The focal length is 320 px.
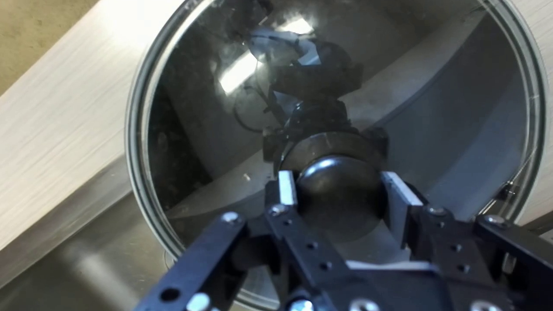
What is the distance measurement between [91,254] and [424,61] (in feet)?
1.870

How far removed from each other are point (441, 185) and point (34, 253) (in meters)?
0.422

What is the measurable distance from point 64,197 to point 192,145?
20.7 cm

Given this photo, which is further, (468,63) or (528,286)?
(468,63)

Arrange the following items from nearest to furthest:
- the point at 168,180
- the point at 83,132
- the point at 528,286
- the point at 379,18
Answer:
the point at 528,286 < the point at 379,18 < the point at 168,180 < the point at 83,132

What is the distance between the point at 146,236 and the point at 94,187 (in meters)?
0.225

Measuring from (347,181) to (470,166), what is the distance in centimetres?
11.5

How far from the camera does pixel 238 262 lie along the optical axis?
11.5 cm

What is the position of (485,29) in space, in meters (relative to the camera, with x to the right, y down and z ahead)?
(0.121, -0.073, 0.185)

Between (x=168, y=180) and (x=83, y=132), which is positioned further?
(x=83, y=132)

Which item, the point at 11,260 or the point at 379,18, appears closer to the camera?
the point at 379,18

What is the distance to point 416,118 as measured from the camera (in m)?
0.213

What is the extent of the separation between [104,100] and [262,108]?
18.6 cm

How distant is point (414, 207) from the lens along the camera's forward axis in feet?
0.424

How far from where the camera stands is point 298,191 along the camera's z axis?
157mm

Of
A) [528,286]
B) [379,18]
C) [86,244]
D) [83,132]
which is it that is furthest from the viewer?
[86,244]

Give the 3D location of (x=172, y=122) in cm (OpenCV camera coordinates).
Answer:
(-7.0, -2.2, 21.4)

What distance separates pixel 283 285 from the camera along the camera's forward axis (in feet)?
0.366

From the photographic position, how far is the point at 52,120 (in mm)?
314

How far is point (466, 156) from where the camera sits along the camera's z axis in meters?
0.214

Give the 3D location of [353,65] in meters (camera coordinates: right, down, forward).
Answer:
(0.048, -0.057, 0.202)

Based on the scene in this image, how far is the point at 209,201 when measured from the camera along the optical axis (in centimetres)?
23.2

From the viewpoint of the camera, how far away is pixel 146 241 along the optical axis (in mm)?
537
